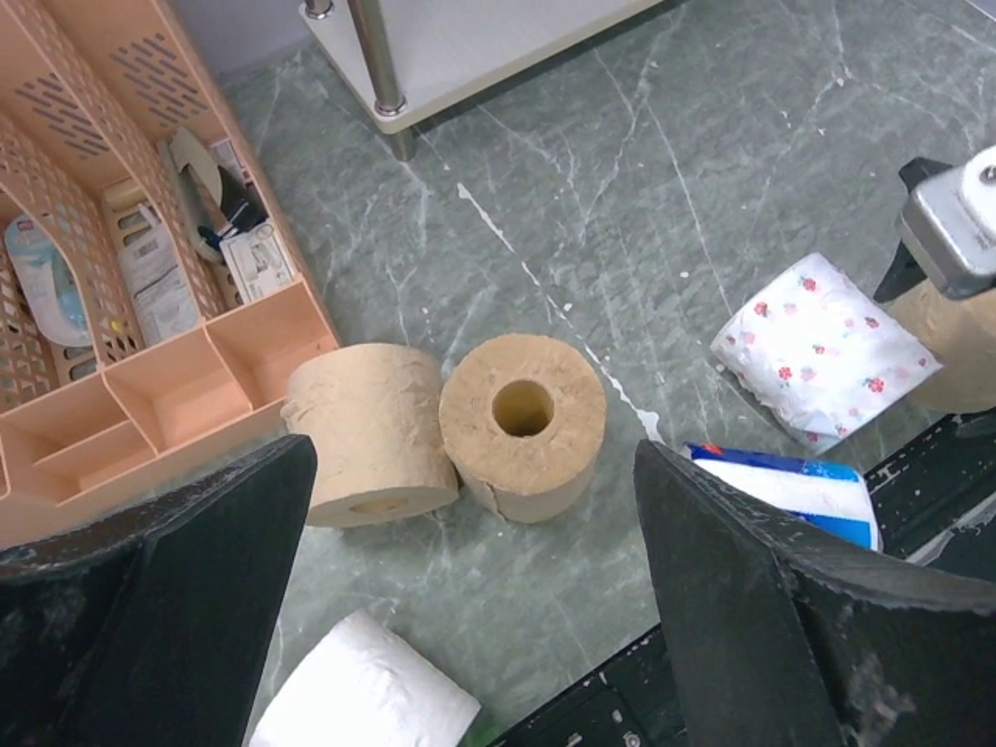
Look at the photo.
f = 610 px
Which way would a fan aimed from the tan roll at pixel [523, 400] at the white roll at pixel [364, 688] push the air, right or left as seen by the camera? left
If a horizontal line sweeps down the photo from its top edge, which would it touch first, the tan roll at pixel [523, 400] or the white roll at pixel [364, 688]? the tan roll
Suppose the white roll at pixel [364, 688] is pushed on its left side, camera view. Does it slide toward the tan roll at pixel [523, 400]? yes
